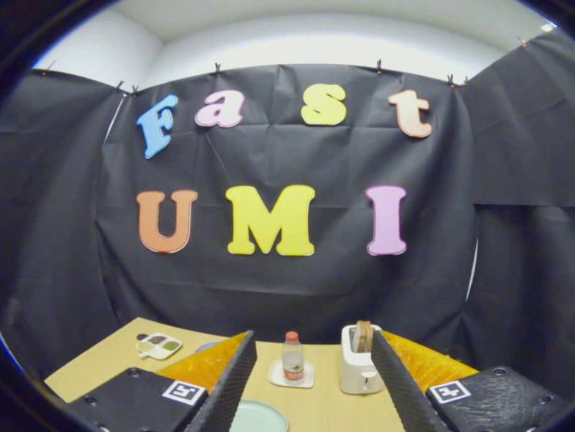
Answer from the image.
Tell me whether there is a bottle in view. Yes, there is.
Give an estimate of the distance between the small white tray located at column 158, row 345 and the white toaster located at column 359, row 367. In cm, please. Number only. 71.3
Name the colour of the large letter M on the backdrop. The letter M is yellow.
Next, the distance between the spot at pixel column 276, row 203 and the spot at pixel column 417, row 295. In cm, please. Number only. 72.1
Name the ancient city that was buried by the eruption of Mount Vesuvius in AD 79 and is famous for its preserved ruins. The city was Pompeii.
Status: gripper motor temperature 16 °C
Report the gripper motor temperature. The gripper motor temperature is 16 °C.
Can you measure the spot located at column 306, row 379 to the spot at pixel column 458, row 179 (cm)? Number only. 102.4
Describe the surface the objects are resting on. They are on a light wood-coloured table.
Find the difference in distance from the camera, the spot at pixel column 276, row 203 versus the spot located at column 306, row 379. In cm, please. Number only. 37.9
